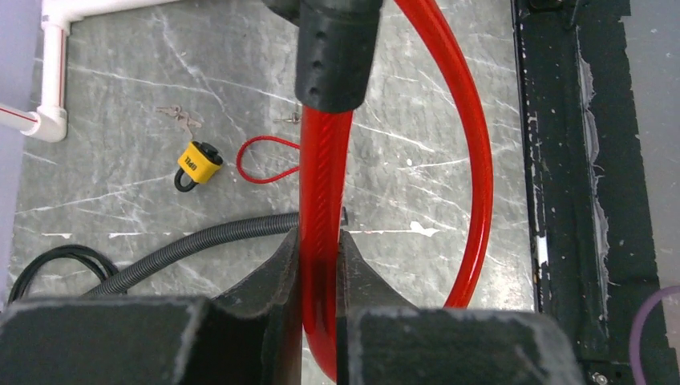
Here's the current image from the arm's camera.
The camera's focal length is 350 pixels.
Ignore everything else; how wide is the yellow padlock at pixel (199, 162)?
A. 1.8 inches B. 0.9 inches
A. 1.8 inches
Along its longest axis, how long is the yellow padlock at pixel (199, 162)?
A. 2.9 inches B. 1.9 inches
A. 2.9 inches
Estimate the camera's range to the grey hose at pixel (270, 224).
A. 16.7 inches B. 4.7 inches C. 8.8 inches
A. 16.7 inches
